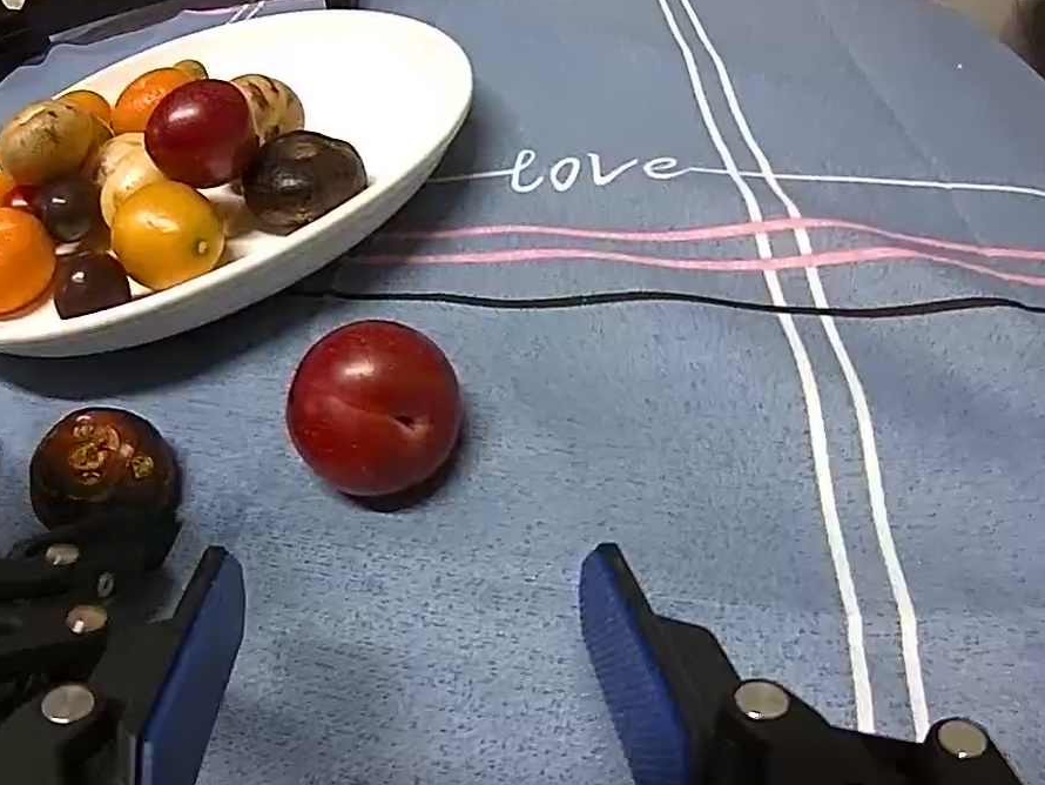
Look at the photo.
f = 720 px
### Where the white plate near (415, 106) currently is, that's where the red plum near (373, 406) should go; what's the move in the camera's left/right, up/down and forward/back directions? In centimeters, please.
0.9 right, then 11.8 up, then 12.6 forward

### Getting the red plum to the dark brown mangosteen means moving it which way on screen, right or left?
left

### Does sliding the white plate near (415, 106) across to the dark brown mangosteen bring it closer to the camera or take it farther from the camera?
closer

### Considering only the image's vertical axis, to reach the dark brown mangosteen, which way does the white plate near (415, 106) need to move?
down

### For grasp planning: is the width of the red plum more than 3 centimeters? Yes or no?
yes

